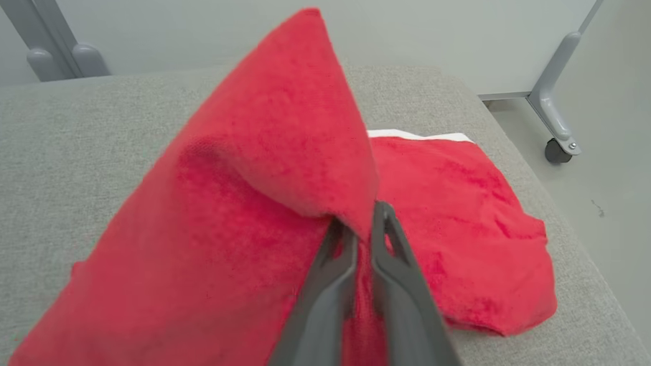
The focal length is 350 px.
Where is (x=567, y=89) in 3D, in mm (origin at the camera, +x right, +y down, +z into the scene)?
(780, -303, 1088)

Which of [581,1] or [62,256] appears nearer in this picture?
[62,256]

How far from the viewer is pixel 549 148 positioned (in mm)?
872

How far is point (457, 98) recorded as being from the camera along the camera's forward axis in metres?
0.380

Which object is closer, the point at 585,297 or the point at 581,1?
the point at 585,297

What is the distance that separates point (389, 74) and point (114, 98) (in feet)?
0.900

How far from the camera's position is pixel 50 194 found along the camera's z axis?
0.842 ft

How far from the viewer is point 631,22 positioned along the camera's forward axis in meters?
1.335

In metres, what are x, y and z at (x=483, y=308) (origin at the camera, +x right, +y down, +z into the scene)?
(0.087, 0.070, 0.190)

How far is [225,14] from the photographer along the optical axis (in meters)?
0.588

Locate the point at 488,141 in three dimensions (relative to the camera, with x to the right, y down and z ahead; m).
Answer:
(0.159, -0.041, 0.336)

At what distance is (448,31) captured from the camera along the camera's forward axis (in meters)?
0.680

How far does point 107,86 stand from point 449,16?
58.4cm

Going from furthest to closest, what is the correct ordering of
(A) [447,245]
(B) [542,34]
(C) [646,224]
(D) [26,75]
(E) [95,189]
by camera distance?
(C) [646,224] → (B) [542,34] → (D) [26,75] → (E) [95,189] → (A) [447,245]

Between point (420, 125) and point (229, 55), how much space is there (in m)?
0.440

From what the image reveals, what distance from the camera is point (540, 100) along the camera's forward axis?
0.852 m

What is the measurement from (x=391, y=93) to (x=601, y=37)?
1412 millimetres

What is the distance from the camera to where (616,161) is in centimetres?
90.5

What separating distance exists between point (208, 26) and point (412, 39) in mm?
372

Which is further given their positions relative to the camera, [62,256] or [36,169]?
[36,169]

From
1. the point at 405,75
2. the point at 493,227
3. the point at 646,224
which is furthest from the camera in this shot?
the point at 646,224

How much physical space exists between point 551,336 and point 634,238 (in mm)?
772

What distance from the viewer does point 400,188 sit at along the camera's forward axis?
0.235m
